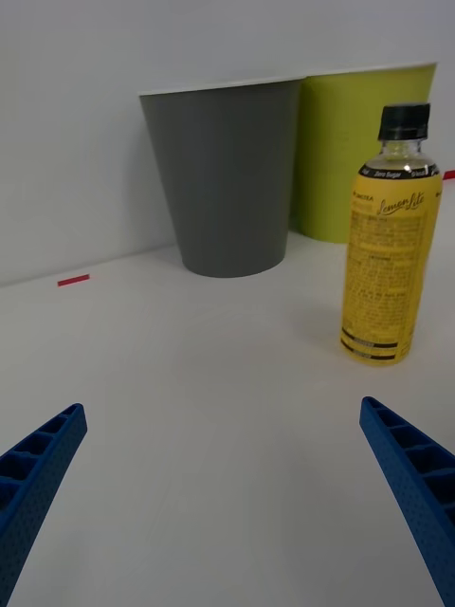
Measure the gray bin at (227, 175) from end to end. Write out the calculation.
Physical span ≈ 22.7 cm
Endpoints: (219, 88), (237, 276)
Span in the image = sqrt((237 - 219)^2 + (276 - 88)^2) = 189 px
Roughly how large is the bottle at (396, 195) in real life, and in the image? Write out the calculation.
Physical span ≈ 20.2 cm
Endpoints: (363, 360), (415, 104)
Span in the image = sqrt((415 - 363)^2 + (360 - 104)^2) = 261 px
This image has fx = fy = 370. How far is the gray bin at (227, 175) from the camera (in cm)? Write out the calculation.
Distance from the camera = focal length * physical span / span in the image = 370 * 22.7 / 189 = 44.4 cm
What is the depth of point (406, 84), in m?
0.451
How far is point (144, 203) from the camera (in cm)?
59.7
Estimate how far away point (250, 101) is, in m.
0.390
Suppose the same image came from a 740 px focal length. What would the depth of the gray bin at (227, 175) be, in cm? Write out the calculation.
Distance from the camera = focal length * physical span / span in the image = 740 * 22.7 / 189 = 88.9 cm
